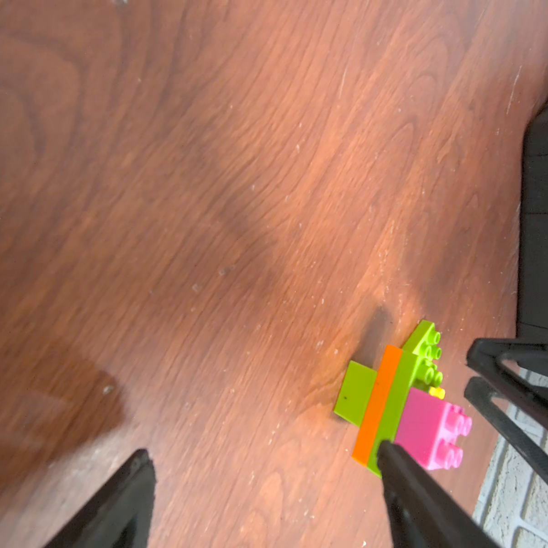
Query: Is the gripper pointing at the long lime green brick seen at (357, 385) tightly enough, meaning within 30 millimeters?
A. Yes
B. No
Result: B
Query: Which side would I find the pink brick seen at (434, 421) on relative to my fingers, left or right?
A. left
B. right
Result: B
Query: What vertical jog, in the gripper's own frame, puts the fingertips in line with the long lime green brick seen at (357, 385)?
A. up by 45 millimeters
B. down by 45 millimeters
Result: B
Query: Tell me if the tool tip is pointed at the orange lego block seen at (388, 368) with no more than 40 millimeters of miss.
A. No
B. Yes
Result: A
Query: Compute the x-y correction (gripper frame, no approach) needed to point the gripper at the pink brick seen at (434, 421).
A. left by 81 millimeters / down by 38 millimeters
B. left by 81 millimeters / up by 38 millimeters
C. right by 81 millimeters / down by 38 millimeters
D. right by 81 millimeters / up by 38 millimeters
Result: C
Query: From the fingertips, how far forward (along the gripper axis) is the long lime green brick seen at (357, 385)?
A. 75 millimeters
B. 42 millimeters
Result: A
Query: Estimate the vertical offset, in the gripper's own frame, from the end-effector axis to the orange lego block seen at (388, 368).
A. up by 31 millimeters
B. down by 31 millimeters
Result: B
